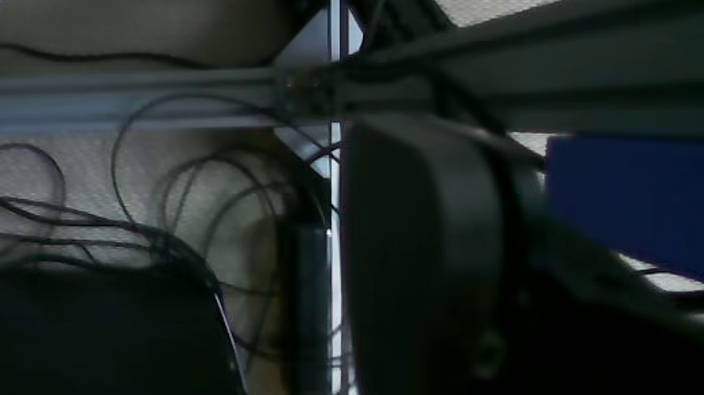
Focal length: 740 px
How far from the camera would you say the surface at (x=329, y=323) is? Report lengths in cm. 82.1cm
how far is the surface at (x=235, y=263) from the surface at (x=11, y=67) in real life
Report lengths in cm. 33.1cm
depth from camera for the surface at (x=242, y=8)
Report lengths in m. 0.800m
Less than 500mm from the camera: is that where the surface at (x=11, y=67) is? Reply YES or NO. NO
